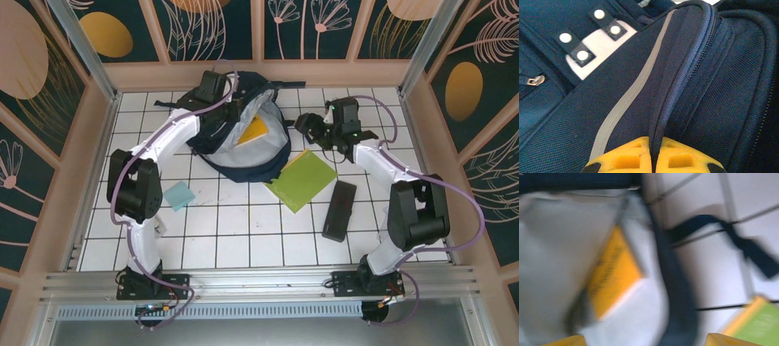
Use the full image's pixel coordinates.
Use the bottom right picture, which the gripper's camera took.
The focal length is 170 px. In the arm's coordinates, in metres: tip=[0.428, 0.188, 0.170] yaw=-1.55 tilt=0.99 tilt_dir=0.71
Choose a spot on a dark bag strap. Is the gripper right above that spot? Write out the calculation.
Dark bag strap: at (746, 247)
Where the gripper would land: (737, 330)
Error right in the picture ≈ 0.024 m
Error up in the picture ≈ 0.096 m
Picture right, in the arm's axes = (cos(yaw), sin(yaw)) = (cos(-1.55), sin(-1.55)) = (0.021, -1.000)
Picture up, in the arm's axes = (-sin(yaw), cos(yaw)) = (1.000, 0.021)
Move = error right * picture right + error up * picture up = 0.024 * (0.021, -1.000) + 0.096 * (1.000, 0.021) = (0.097, -0.022) m
Goal = tip + move = (0.428, 0.188) + (0.097, -0.022) = (0.525, 0.166) m
Distance to move = sqrt(0.097^2 + (-0.022)^2) = 0.099 m
Lined up (within 0.02 m)? 0.099 >= 0.02, so no
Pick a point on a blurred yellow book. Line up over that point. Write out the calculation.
Blurred yellow book: at (613, 276)
Where the gripper would land: (737, 330)
Error right in the picture ≈ -0.156 m
Error up in the picture ≈ 0.086 m
Picture right, in the arm's axes = (cos(yaw), sin(yaw)) = (cos(-1.55), sin(-1.55)) = (0.021, -1.000)
Picture up, in the arm's axes = (-sin(yaw), cos(yaw)) = (1.000, 0.021)
Move = error right * picture right + error up * picture up = -0.156 * (0.021, -1.000) + 0.086 * (1.000, 0.021) = (0.083, 0.158) m
Goal = tip + move = (0.428, 0.188) + (0.083, 0.158) = (0.511, 0.346) m
Distance to move = sqrt(0.083^2 + 0.158^2) = 0.178 m
Lined up already (within 0.02 m)? 0.178 >= 0.02, so no
